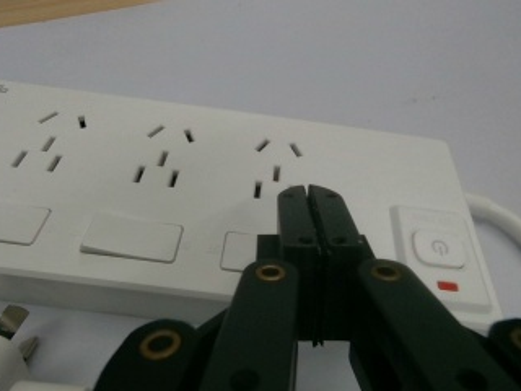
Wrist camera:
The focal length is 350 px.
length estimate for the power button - 1.8cm
